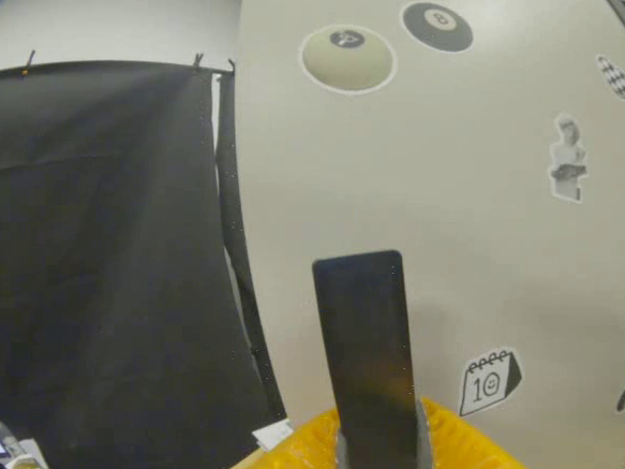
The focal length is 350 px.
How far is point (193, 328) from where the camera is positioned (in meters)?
0.98

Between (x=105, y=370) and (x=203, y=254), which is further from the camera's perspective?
(x=203, y=254)

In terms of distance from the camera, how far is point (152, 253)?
0.95 meters

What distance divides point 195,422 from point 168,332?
0.35 meters

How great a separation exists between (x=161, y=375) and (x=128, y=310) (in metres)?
0.24

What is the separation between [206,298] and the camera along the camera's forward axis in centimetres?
102.5

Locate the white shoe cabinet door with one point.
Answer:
[469,200]

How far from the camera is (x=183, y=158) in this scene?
40.92 inches

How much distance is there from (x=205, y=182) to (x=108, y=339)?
0.63 metres

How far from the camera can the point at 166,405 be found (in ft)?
2.85

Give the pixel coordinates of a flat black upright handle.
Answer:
(367, 352)

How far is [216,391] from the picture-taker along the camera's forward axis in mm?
970

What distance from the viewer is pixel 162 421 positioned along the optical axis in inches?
33.20

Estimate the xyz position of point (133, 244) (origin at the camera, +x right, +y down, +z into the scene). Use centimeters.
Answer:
(-53.3, 1.7, 91.8)

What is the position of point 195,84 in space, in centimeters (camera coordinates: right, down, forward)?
(-43.9, -61.1, 106.4)

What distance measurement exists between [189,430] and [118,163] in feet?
3.14

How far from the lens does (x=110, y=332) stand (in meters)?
0.83
